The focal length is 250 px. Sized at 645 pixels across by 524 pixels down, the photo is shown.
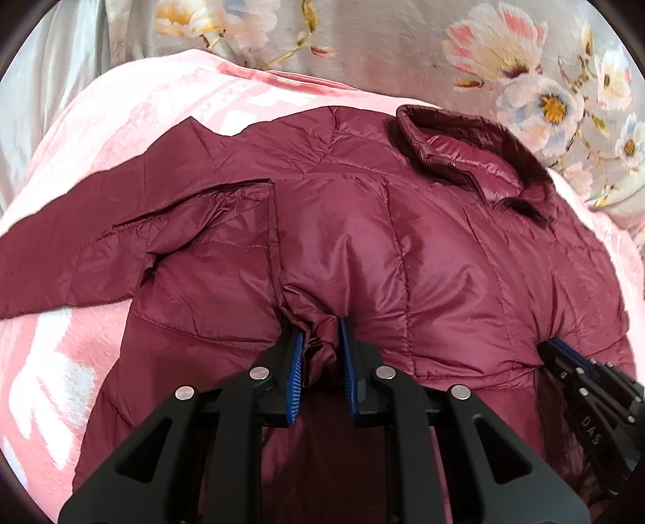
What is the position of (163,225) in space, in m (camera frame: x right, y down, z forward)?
(-0.103, -0.024, 0.136)

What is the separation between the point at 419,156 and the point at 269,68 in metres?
0.352

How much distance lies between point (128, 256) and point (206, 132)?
12.5 centimetres

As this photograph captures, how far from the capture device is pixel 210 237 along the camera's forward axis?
0.451ft

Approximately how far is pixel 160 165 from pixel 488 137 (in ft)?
1.245

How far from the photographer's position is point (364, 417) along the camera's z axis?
62mm

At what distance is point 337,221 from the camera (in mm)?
130

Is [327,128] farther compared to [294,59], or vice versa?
[294,59]

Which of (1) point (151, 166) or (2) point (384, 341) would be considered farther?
(1) point (151, 166)

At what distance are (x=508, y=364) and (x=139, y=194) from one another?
0.276 m

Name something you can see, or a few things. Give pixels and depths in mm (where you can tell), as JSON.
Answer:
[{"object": "pink blanket", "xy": [121, 121]}, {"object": "maroon quilted puffer jacket", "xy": [363, 242], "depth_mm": 124}]

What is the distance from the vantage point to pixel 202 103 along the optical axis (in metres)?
0.258

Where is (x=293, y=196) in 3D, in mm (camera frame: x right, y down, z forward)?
(-17, -40, 146)

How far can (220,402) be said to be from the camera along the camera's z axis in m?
0.061

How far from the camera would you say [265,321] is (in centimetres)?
11.3

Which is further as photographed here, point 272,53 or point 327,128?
point 272,53

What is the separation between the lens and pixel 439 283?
0.120m

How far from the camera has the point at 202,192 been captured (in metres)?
0.145
